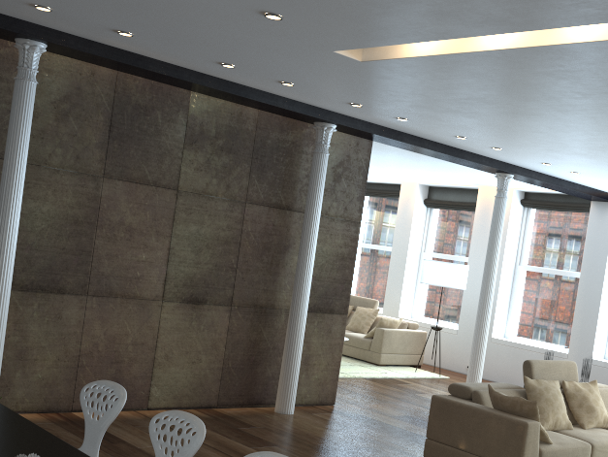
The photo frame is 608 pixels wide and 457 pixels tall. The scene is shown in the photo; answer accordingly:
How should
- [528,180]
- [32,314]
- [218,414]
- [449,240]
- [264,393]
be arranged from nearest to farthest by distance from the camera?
1. [32,314]
2. [218,414]
3. [264,393]
4. [528,180]
5. [449,240]

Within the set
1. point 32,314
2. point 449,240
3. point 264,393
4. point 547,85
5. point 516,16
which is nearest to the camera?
point 516,16

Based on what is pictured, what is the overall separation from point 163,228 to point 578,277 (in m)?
7.10

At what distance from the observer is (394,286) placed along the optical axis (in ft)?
48.8

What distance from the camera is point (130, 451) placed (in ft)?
20.9

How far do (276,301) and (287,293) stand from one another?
0.49ft

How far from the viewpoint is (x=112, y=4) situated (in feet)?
18.2

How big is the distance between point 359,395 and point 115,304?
3.69 meters

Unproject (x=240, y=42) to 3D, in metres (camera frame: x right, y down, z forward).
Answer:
(-0.43, -1.27, 6.02)

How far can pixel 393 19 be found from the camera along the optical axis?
4830 millimetres

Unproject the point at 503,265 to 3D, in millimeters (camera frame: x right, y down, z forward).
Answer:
(3102, 569, 13167)

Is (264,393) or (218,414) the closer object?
(218,414)

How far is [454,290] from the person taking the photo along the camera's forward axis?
14.3 metres

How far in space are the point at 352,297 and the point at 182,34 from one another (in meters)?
9.02

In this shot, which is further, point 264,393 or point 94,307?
point 264,393

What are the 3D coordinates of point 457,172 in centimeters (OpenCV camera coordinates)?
(215, -79, 1201)

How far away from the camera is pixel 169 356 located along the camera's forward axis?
793 centimetres

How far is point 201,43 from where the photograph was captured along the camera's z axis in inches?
247

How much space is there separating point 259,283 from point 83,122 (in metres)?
2.32

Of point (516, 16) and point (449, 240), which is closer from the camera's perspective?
point (516, 16)

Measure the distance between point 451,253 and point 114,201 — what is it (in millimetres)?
8110

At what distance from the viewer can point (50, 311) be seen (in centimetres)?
720

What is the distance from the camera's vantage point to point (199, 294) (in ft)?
26.5
